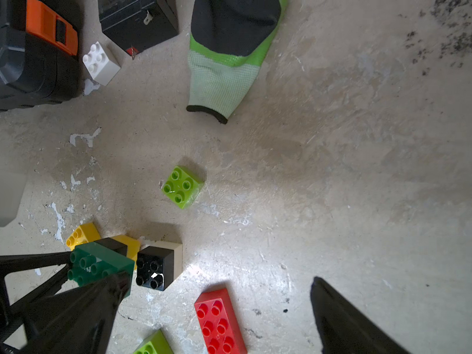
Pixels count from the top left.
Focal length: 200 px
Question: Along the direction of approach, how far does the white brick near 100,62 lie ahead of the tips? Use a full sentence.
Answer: Only counting the approach direction, the white brick near 100,62 is forward of the fingertip plane by 21.3 centimeters.

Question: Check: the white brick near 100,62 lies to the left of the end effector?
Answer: Yep

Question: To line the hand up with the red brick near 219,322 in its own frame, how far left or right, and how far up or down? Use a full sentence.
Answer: To line the gripper up with the red brick near 219,322 in its own frame, it should move 0.8 centimeters to the right and 11.7 centimeters down.

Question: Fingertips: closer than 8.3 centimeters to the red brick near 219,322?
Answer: Nope

